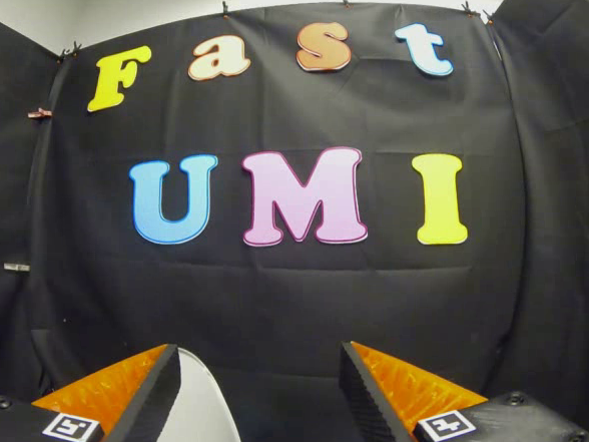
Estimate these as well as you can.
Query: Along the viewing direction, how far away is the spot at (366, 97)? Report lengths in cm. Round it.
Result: Depth: 106 centimeters.
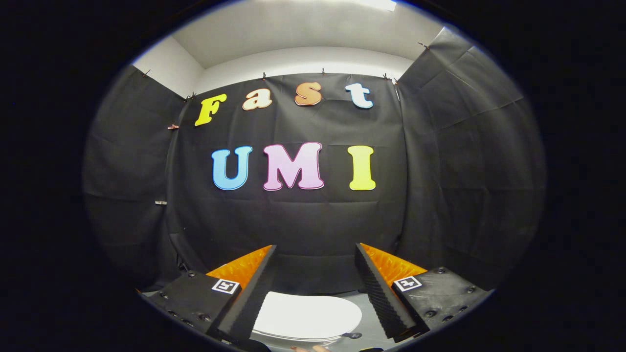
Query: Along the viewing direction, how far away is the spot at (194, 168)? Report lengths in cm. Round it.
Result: Depth: 92 centimeters.
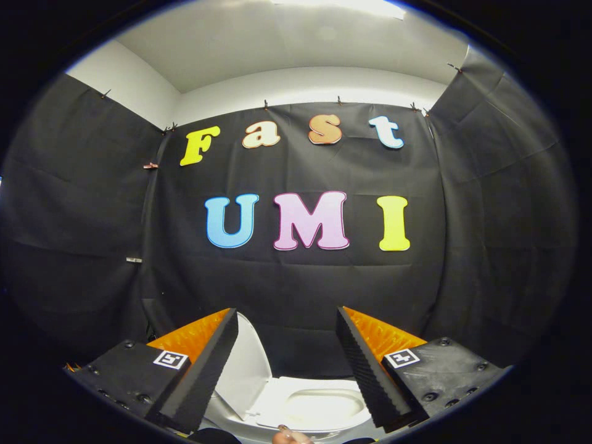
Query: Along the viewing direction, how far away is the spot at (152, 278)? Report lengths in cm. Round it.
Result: Depth: 101 centimeters.
